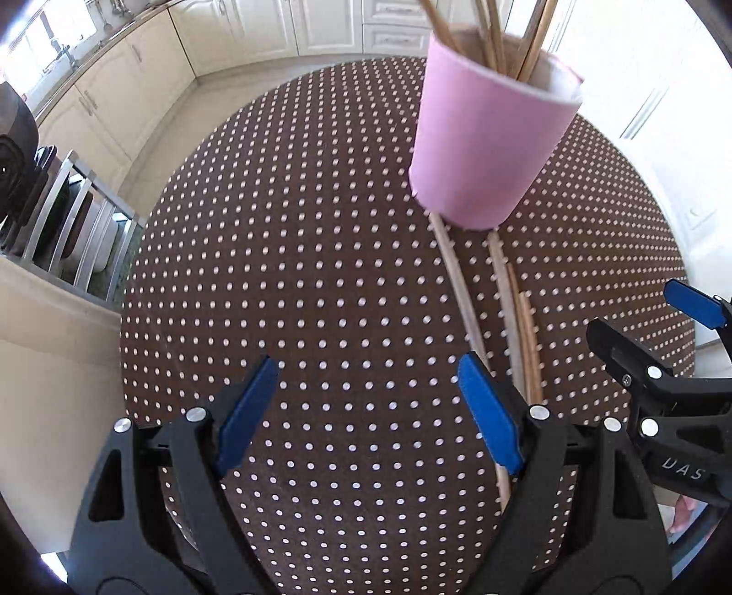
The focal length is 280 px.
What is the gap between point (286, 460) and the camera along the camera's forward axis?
125 millimetres

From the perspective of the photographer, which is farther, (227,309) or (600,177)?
(600,177)

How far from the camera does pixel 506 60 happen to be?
0.10 meters

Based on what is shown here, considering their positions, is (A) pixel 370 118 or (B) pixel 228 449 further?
(A) pixel 370 118

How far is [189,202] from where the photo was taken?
178 mm

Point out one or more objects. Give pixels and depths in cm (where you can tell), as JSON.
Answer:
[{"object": "dish rack", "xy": [60, 215]}, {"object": "pink cup", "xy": [485, 137], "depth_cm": 10.6}]

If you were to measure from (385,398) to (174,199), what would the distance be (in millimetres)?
212

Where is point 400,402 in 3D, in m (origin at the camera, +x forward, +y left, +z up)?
(0.136, -0.017, -0.062)

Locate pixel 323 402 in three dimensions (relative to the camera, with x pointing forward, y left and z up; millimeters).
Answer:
(136, 23, -63)

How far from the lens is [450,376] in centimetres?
14.0

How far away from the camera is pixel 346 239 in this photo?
0.17 metres

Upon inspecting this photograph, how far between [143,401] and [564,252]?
0.31 metres

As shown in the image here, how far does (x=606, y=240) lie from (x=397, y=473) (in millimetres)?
227

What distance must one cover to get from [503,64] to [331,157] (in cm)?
13.2

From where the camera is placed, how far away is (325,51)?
120.8cm

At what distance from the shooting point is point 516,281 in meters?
0.16

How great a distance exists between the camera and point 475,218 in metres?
0.16
